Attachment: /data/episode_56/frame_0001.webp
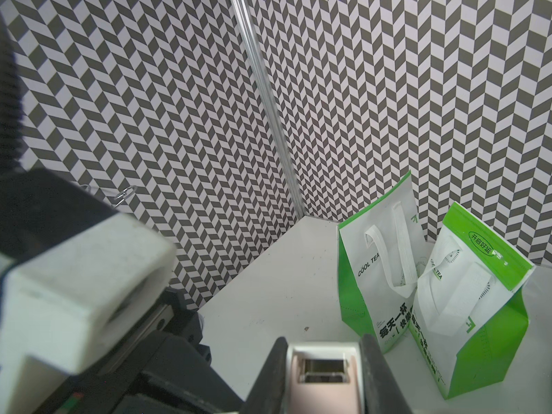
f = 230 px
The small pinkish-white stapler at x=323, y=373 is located 0.5 inches from the end effector's fingertips.
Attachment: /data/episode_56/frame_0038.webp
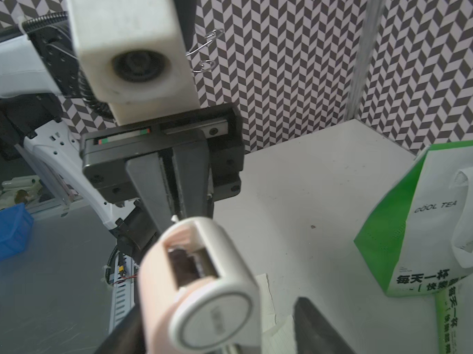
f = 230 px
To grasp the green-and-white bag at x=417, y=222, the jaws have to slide right.
